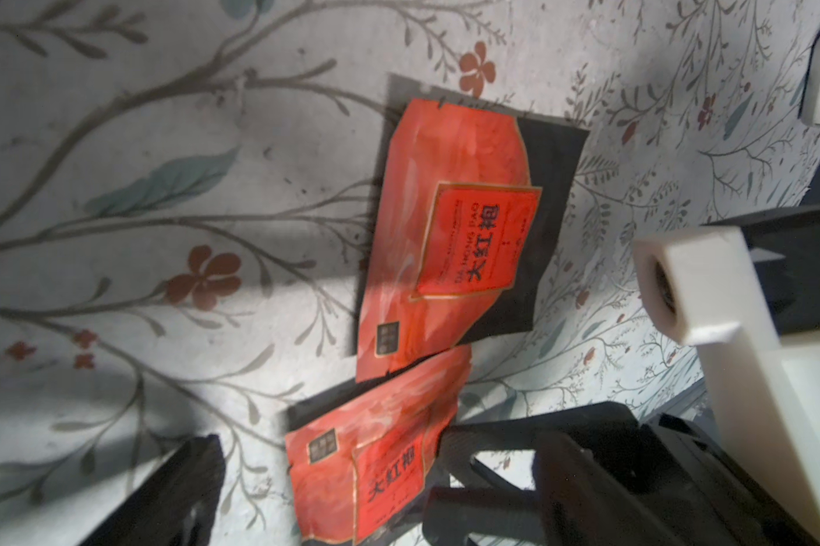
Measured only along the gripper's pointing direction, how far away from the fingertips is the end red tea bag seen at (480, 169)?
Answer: Approximately 5.3 cm
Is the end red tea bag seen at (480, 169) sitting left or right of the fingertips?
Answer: Right
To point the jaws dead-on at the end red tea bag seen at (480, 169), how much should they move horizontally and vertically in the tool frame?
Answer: Right 3.3 cm / up 5.0 cm
